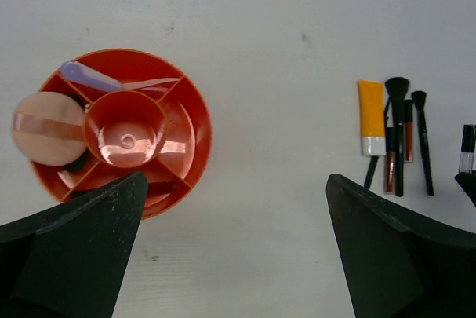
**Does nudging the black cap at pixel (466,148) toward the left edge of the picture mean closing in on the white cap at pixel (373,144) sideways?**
yes

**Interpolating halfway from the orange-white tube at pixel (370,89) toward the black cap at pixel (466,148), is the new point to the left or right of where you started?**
right

